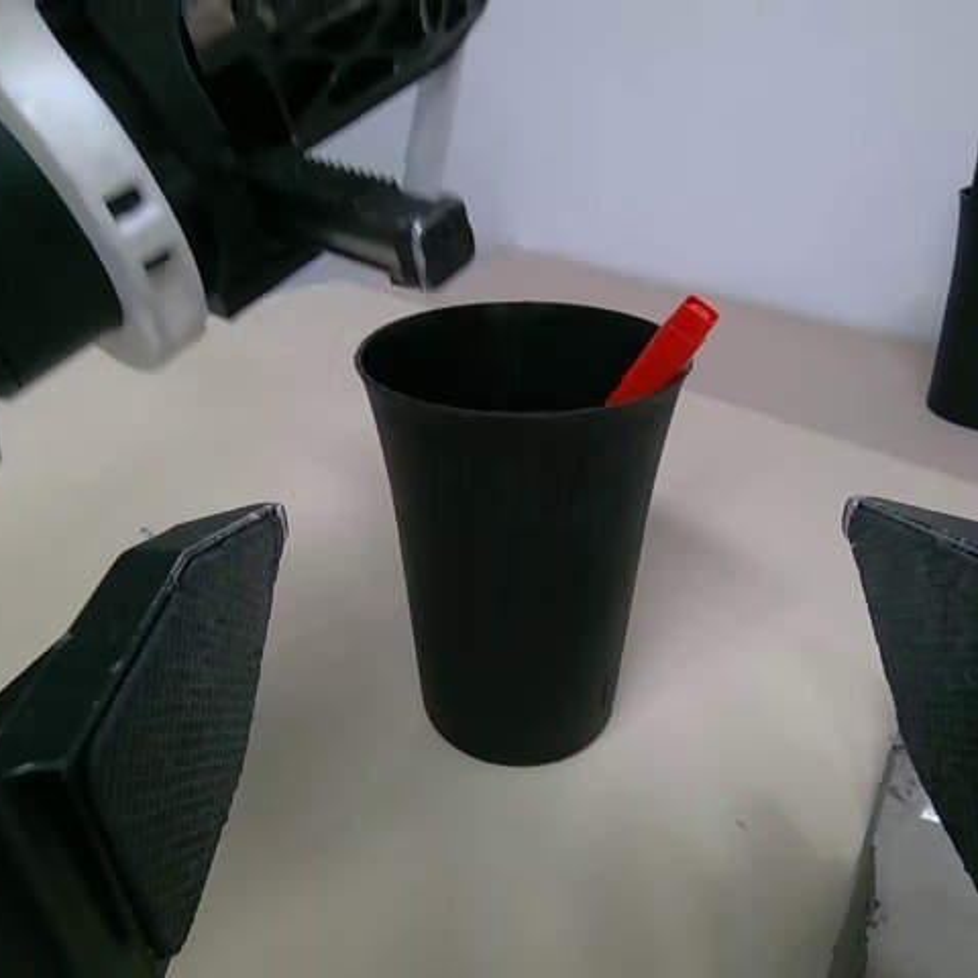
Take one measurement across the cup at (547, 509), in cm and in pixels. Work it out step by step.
Actual size ≈ 12.6 cm
Opposite edges: (506, 303), (593, 739)
Apparent size = √((593 − 506)² + (739 − 303)²) = 445 px
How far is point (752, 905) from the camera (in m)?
0.189
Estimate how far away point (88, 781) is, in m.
0.057
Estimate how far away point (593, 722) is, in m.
0.229
